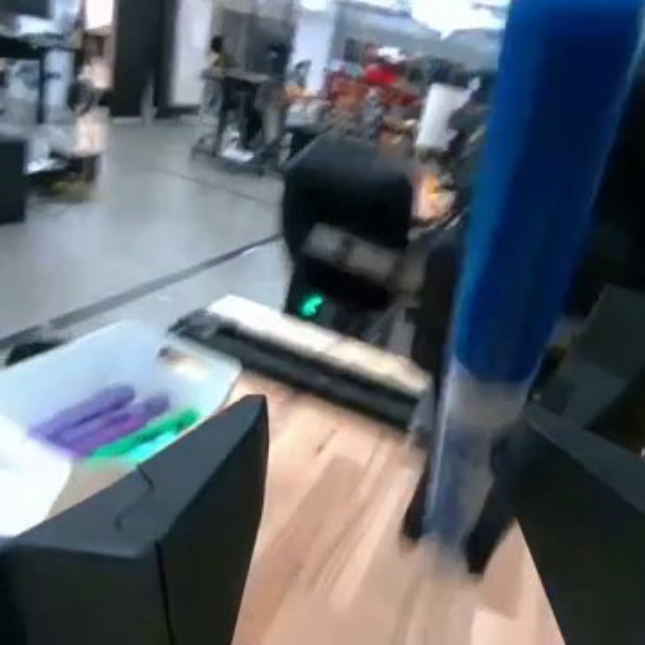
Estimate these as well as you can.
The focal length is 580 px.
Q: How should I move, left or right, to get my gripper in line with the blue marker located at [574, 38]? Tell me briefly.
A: The lateral correction needed for the blue marker located at [574, 38] is to the right.
